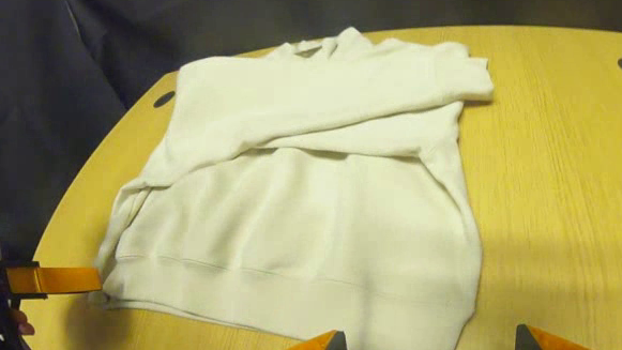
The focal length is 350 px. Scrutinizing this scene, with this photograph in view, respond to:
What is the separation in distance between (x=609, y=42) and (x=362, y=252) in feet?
1.780

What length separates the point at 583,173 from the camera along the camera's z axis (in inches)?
9.18

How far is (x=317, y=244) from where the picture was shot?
27.9 centimetres

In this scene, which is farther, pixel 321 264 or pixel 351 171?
pixel 351 171

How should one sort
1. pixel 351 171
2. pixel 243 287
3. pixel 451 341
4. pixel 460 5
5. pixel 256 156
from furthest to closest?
pixel 460 5 → pixel 256 156 → pixel 351 171 → pixel 243 287 → pixel 451 341

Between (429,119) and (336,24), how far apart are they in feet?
1.217

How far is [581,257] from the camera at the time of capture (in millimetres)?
185

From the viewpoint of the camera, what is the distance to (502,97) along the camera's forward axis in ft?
1.140

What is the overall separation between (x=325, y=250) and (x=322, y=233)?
0.065 ft

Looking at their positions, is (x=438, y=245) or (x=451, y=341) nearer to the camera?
(x=451, y=341)

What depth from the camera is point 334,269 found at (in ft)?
0.834

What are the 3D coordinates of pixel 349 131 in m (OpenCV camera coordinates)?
(0.041, -0.054, 0.370)

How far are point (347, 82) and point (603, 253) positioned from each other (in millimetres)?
369

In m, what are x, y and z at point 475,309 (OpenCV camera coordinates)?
(0.106, 0.106, 0.197)

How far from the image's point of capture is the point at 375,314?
219 mm

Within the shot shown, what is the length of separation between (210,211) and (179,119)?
17.2 centimetres

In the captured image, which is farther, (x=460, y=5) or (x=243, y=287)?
(x=460, y=5)

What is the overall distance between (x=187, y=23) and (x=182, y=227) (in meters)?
0.595

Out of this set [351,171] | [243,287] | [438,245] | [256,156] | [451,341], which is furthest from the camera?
[256,156]

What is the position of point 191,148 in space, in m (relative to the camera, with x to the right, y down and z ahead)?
(-0.156, -0.038, 0.423)

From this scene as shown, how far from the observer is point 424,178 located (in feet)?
0.952

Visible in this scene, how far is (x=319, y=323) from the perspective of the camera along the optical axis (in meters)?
0.228

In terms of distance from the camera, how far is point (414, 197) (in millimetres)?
278
